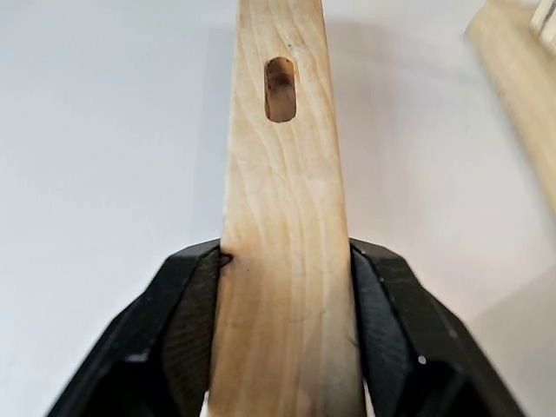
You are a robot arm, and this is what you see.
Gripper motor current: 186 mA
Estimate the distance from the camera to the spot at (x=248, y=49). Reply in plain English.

In this image, the depth of the spot at (x=248, y=49) is roughly 109 mm.

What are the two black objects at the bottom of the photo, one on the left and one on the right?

The gripper's jaws

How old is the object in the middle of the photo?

The photo doesn't show how old it is, so I can't tell.

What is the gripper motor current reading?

The gripper motor current is 186 mA.

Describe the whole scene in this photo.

A pale wooden piece with a rounded slot is between the two black jaws of a gripper. Below it is a plain, whitish surface. Another light wooden piece is partly in view at the upper right.

